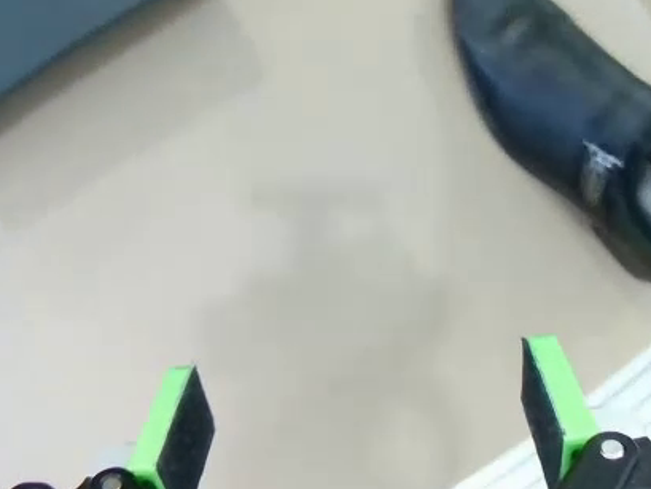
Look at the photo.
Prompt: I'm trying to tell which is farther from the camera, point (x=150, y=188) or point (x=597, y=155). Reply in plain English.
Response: The more distant is point (x=150, y=188).

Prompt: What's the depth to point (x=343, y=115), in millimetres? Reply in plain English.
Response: It's roughly 382 mm from the lens.

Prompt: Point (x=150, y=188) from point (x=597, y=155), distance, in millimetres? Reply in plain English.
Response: Looks like 287 mm.

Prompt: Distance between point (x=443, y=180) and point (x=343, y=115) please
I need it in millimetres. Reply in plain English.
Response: That's roughly 81 mm.

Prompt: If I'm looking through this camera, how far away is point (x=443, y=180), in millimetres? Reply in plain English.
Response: It's about 385 mm away.

